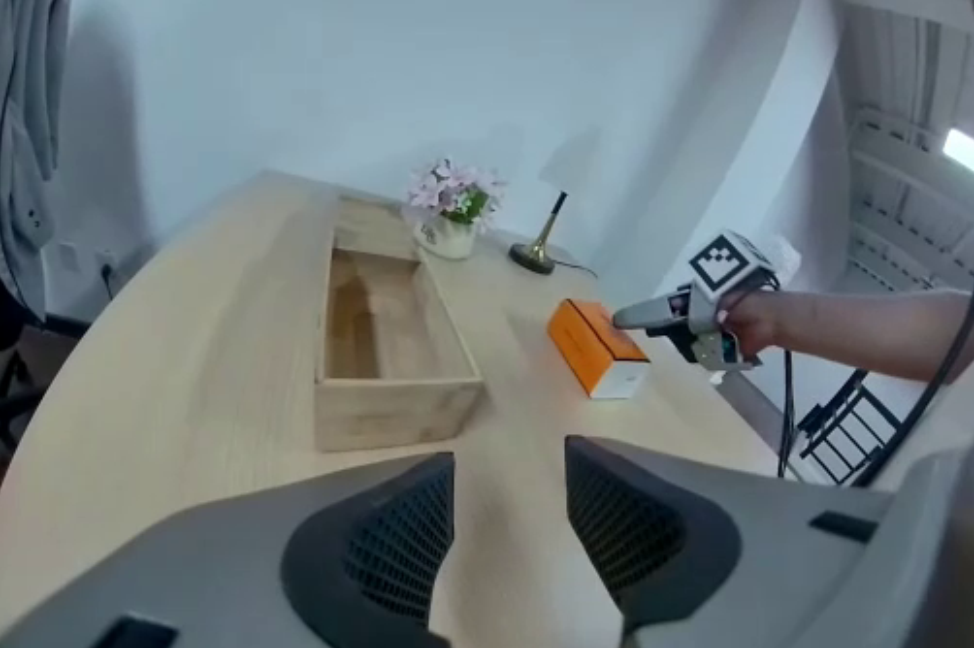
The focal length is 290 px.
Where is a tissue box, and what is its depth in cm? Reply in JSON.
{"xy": [606, 359], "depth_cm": 35.9}
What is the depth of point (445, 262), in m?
0.55
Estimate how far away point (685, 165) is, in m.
0.98
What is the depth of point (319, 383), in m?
0.14
